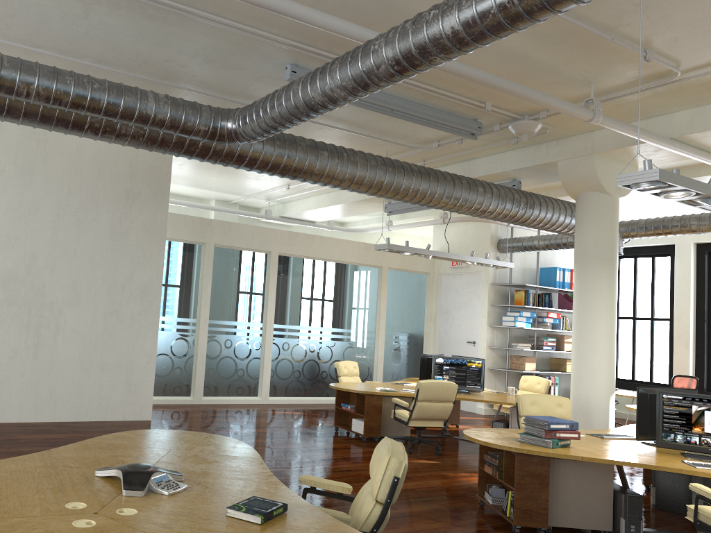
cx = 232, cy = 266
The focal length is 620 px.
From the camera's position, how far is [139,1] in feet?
17.8

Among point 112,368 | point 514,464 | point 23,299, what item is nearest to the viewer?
point 514,464

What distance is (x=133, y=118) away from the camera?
5.61 m

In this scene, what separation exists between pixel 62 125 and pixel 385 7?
3113mm

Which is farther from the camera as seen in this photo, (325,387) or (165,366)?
(325,387)

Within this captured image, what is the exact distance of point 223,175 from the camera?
12.2 metres

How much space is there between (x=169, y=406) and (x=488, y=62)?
24.8ft

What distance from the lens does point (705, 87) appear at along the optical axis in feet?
21.3

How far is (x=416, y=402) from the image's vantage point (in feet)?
27.1

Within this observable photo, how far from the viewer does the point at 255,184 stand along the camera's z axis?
12776mm

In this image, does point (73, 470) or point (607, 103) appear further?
point (607, 103)

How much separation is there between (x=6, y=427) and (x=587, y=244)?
320 inches

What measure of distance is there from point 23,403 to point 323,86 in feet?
20.4

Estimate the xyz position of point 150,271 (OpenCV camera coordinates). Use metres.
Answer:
(-1.27, 0.08, 9.53)

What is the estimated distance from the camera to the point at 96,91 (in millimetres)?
5377

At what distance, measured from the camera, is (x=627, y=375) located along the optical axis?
1884 centimetres

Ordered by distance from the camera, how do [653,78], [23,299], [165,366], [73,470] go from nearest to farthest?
[73,470], [653,78], [23,299], [165,366]

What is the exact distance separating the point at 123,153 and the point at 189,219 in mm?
2472

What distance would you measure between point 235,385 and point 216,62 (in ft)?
22.7

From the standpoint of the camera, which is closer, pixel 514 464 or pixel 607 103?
pixel 514 464

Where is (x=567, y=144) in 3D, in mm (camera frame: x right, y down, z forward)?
(4566, -1660, 8390)

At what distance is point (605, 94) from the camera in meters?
6.87

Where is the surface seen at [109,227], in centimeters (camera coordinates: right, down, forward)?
(-185, -58, 924)
